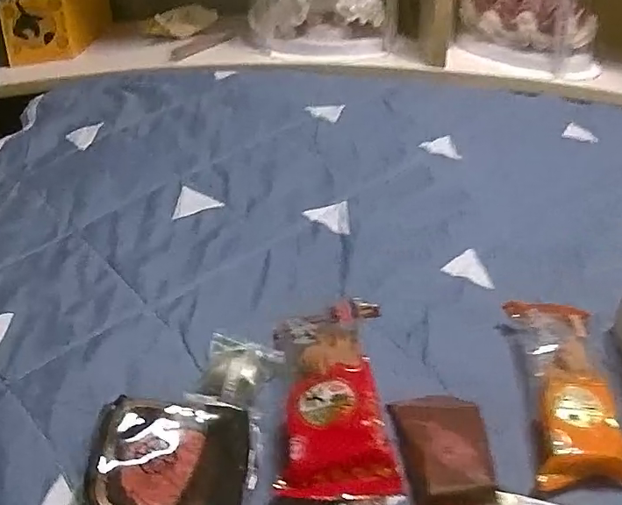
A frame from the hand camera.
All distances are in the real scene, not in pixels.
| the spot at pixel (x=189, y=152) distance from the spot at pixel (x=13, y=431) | 31 cm. |
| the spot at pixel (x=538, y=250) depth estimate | 48 cm. |
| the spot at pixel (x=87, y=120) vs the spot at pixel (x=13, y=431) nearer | The spot at pixel (x=13, y=431). |
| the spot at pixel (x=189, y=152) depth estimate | 55 cm. |
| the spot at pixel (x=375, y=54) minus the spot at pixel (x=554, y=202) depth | 20 cm. |
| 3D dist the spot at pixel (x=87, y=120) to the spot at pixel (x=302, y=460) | 44 cm. |
